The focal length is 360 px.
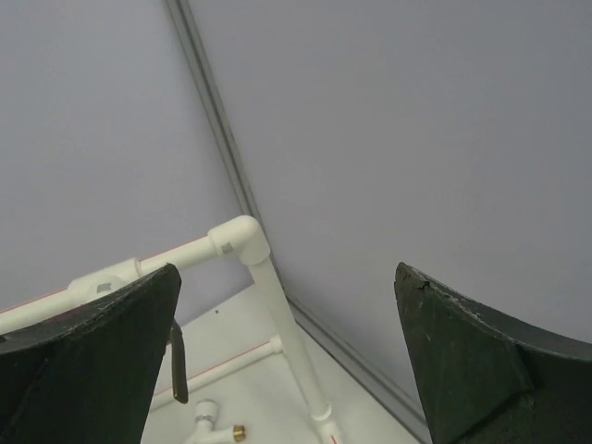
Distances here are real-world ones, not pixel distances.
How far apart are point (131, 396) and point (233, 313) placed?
0.759 metres

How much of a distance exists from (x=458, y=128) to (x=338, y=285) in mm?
396

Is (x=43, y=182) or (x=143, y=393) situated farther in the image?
(x=43, y=182)

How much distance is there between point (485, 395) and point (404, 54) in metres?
0.304

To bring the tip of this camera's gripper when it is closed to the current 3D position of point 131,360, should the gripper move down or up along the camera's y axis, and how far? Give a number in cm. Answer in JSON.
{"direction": "down", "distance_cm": 1.9}

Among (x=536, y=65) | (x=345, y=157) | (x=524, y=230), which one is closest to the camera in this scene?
(x=536, y=65)

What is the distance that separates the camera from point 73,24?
57.8 centimetres

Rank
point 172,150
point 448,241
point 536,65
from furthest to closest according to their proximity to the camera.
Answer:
point 172,150
point 448,241
point 536,65

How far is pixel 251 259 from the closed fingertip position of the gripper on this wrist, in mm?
221

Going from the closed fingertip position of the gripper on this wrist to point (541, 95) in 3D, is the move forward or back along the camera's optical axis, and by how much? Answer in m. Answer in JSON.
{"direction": "forward", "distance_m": 0.089}

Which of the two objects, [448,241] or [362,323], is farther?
[362,323]

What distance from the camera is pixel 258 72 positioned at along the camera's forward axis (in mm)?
547

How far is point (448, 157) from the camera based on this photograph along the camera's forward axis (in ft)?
1.059

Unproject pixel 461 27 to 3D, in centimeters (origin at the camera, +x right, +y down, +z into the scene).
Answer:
(12.1, -14.5, 26.3)

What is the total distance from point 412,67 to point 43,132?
60.1 centimetres

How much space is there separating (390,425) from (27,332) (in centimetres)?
57.7

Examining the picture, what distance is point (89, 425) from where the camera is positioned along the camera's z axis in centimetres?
8.3

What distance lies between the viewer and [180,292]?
0.839 metres

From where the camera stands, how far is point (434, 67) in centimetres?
29.6

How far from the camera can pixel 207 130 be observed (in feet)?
2.466

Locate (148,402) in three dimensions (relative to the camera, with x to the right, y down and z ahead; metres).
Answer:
(-0.048, 0.058, 0.118)

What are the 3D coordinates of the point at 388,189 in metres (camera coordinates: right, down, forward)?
(0.105, -0.041, 0.413)

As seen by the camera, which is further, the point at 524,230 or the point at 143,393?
the point at 524,230

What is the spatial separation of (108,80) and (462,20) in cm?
58.9

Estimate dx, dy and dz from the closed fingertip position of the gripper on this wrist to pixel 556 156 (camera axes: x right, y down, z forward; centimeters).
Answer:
(18.3, -6.7, 9.8)

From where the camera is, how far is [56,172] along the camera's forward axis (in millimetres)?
631

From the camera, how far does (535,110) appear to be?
9.64 inches
